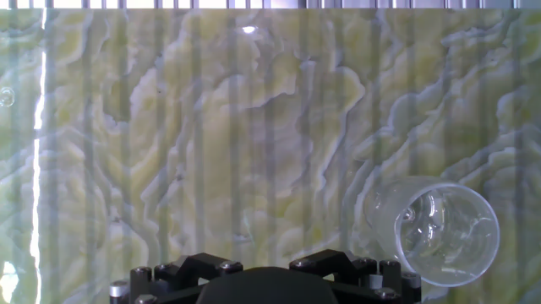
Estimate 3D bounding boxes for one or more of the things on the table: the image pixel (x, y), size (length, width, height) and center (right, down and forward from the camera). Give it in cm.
- clear glass cup: [441, 230]; [8.2, 7.5, 13.6]; [13.5, 6.4, 35.8] cm

